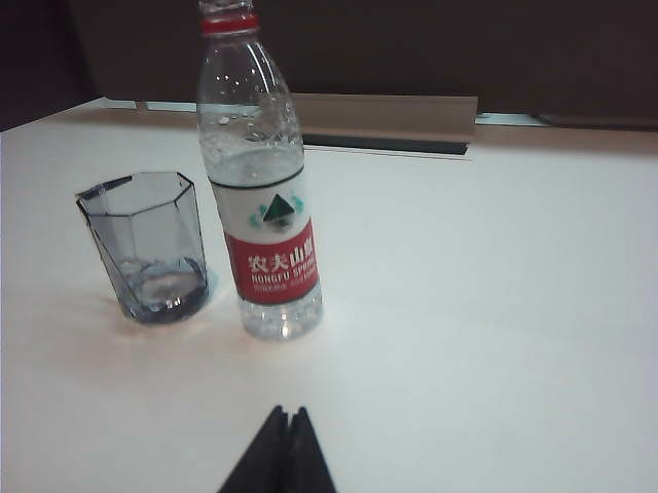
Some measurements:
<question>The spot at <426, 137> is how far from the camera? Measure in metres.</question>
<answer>0.701</answer>
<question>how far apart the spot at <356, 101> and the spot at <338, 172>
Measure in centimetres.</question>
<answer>18.4</answer>
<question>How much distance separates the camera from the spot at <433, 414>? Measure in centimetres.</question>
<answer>27.7</answer>
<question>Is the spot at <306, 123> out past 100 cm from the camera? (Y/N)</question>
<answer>N</answer>
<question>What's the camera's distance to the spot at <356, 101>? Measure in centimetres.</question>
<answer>73.8</answer>
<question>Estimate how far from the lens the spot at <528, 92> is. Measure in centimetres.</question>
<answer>66.8</answer>
